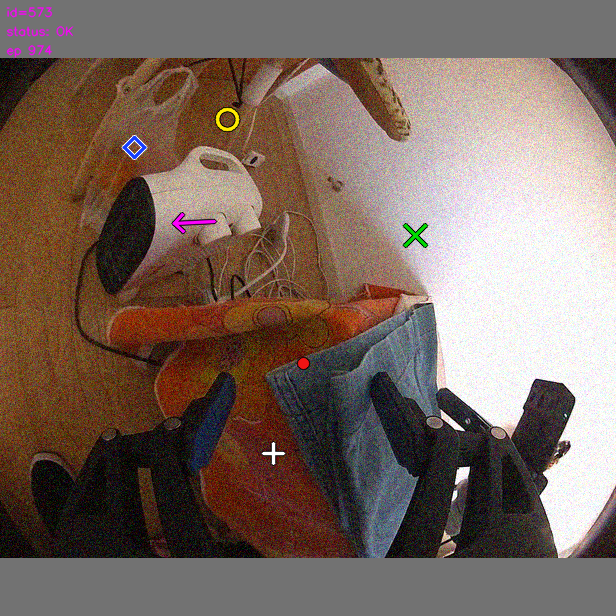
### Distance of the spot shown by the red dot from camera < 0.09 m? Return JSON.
{"answer": false}

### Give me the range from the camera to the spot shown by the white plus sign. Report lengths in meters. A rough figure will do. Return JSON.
{"answer_m": 0.16}

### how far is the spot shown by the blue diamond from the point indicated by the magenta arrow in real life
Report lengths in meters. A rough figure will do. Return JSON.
{"answer_m": 0.17}

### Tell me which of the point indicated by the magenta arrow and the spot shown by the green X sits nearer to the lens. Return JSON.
{"answer": "point indicated by the magenta arrow"}

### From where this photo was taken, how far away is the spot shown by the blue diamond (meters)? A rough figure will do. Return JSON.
{"answer_m": 0.19}

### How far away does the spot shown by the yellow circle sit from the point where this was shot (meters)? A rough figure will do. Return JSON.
{"answer_m": 0.60}

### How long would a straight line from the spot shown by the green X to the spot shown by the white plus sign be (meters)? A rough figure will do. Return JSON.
{"answer_m": 0.74}

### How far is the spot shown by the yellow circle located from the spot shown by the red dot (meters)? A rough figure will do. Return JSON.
{"answer_m": 0.91}

